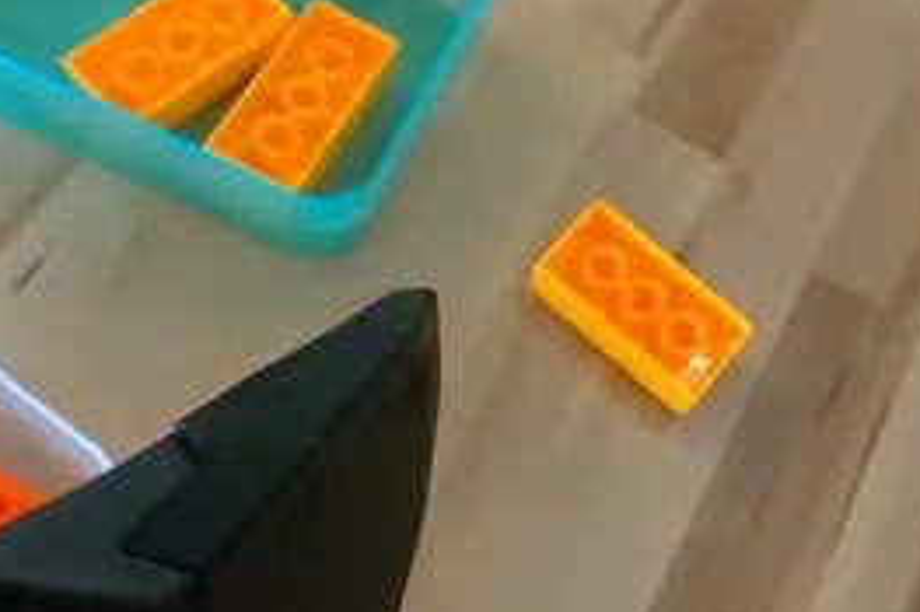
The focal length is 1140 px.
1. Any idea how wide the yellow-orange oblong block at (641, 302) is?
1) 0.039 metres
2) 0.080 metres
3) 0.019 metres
1
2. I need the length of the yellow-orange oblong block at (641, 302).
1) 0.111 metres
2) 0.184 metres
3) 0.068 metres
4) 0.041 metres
3
